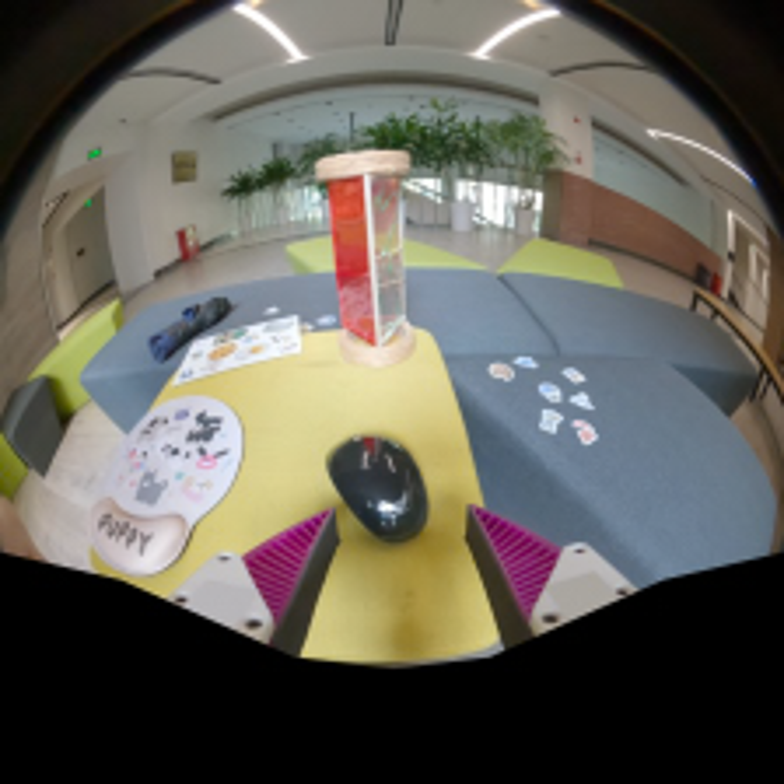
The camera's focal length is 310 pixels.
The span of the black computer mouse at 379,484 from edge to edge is 53 millimeters.
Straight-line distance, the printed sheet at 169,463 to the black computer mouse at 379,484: 231 millimeters.
